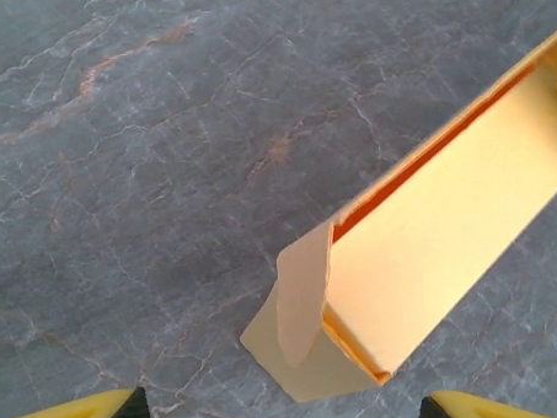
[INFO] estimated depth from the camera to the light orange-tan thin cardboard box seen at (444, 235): 0.149m
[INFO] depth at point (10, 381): 0.202m
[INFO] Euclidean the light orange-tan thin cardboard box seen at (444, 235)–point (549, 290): 0.164m
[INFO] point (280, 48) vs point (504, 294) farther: point (280, 48)
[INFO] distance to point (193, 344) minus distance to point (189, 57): -0.073m
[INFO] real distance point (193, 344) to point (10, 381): 0.079m
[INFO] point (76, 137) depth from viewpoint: 0.259m
